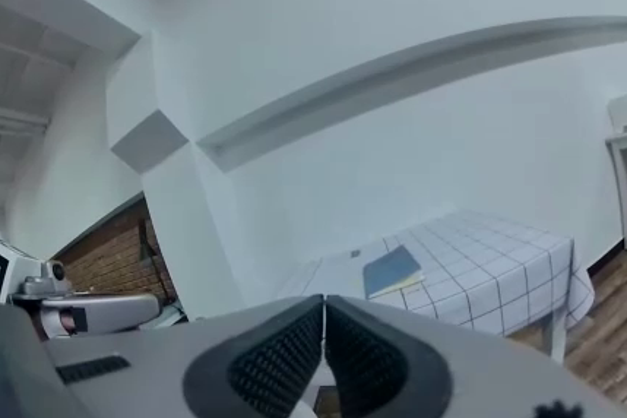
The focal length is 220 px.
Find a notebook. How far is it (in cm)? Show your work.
Location: (392, 271)
Edges: (364, 279), (415, 259)
Span in pixels = √((415 - 364)² + (279 - 259)²) = 55 px
True span ≈ 15.0 cm
Depth = focal length · true span / span in pixels = 220 · 15.0 / 55 = 60.0 cm
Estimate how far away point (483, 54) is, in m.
0.876
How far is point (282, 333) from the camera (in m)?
0.075
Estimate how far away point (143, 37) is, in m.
0.791
